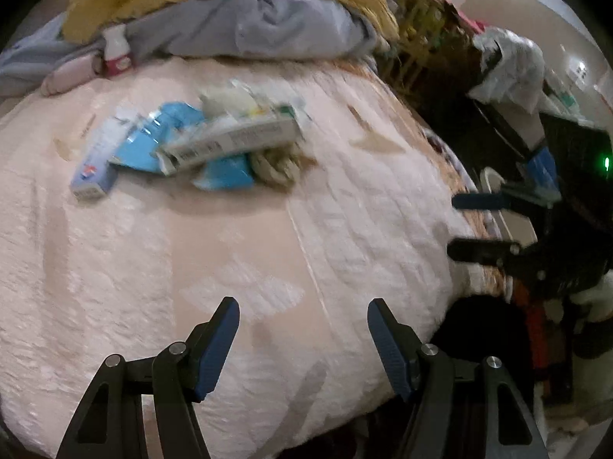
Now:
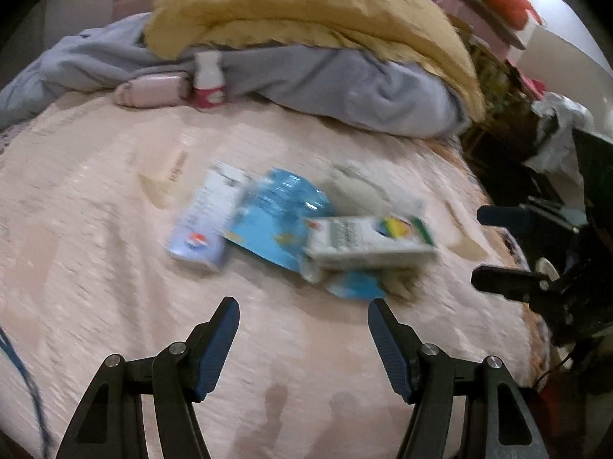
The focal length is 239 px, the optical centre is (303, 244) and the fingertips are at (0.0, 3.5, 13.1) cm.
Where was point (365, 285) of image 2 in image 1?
[231, 173]
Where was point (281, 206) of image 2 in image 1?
[160, 128]
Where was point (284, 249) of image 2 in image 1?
[155, 158]
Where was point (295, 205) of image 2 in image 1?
[171, 124]
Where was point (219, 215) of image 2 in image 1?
[109, 148]
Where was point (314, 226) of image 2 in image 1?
[181, 132]
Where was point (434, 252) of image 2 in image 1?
[294, 122]
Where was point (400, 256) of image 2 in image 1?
[256, 133]
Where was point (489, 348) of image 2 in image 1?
[414, 239]
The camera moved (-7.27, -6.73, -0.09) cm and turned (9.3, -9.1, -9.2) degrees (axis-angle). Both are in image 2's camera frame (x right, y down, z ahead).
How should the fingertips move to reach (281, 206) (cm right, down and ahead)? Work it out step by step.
Same point in image 1: (160, 128)
Lens distortion: too large to triangulate
Depth by eye: about 22.6 cm
Right of the camera = (x - centre x) * depth / focal length = (281 - 303) * 22.6 / 239 = -2.1 cm
Down from the camera = (y - centre y) * depth / focal length = (206 - 244) * 22.6 / 239 = -3.6 cm
From the fingertips = (right, down, depth) - fingertips = (-2.1, -3.6, 22.6) - (0.0, 3.5, 13.1) = (-2.1, -7.1, 9.5) cm
Between the fingers? no
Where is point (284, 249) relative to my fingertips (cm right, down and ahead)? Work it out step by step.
Same point in image 1: (155, 158)
Lens distortion: too large to triangulate
Depth by eye: about 20.1 cm
Right of the camera = (x - centre x) * depth / focal length = (284 - 303) * 20.1 / 239 = -1.6 cm
Down from the camera = (y - centre y) * depth / focal length = (249 - 244) * 20.1 / 239 = 0.4 cm
From the fingertips = (right, down, depth) - fingertips = (-1.6, 0.4, 20.1) - (0.0, 3.5, 13.1) = (-1.6, -3.1, 7.0) cm
Between the fingers? no
